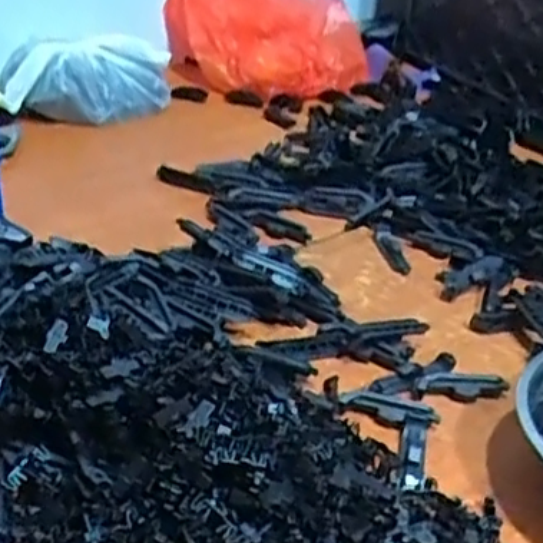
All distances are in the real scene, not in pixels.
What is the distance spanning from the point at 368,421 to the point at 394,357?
0.080m

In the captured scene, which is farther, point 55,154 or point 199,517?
point 55,154

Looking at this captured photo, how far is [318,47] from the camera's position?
1.251 m

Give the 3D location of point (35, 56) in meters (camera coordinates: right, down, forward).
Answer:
(-0.295, -0.267, 1.058)

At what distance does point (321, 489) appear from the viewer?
471 millimetres

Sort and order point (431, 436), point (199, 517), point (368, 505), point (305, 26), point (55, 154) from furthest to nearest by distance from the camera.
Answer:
point (305, 26) → point (55, 154) → point (431, 436) → point (368, 505) → point (199, 517)

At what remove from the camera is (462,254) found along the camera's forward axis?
83.2cm

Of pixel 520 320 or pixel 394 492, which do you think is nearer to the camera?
pixel 394 492

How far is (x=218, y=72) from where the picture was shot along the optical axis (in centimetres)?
121.3

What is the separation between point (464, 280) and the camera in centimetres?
78.3

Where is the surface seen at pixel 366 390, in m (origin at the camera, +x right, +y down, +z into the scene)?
(0.072, 0.090, 0.632)

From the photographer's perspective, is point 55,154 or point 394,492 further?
point 55,154

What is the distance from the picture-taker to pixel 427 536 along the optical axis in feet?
1.627

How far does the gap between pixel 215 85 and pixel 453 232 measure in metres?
0.526

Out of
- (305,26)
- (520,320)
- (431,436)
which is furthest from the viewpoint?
(305,26)

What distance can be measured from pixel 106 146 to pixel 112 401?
583 mm

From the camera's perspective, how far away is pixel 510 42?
1258 millimetres

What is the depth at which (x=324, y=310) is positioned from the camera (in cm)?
73.2

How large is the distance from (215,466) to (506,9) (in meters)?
0.992

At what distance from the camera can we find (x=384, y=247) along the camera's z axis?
0.848 metres

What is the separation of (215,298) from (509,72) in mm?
716

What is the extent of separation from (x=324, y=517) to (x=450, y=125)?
69.0cm

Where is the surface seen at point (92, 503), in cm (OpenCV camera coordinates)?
(-10.4, 13.5, 47.6)
